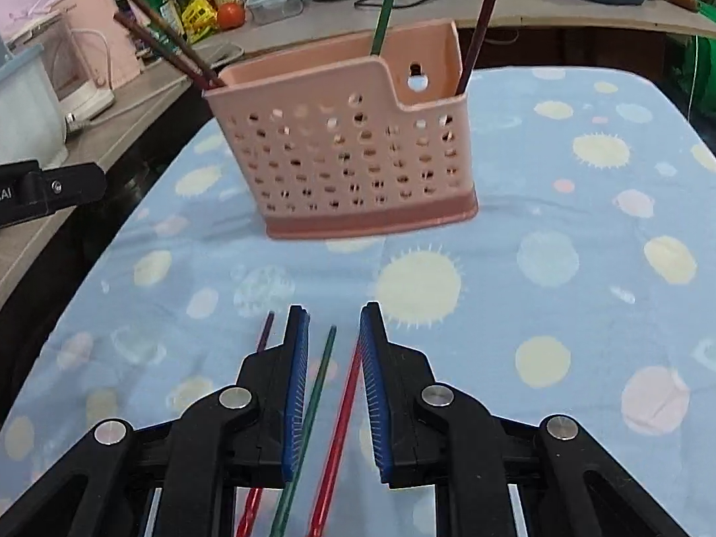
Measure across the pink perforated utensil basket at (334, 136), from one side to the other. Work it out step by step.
Real size ≈ 16.1 cm
Opposite edges: (327, 40), (360, 235)
Apparent size = √((360 − 327)² + (235 − 40)²) = 198 px
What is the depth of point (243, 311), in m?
0.311
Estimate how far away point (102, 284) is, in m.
0.380
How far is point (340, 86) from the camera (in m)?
0.256
